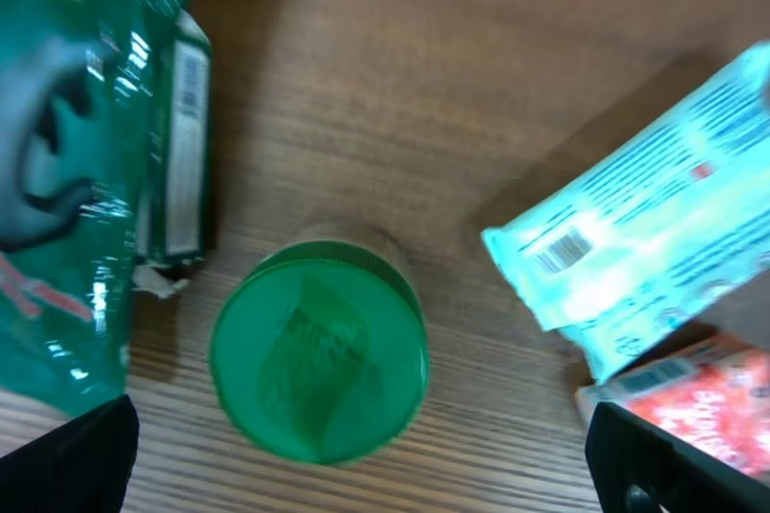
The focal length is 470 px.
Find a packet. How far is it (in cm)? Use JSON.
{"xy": [698, 208], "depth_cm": 17.4}
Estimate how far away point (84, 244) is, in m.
0.18
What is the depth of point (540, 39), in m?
0.19
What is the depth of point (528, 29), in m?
0.19
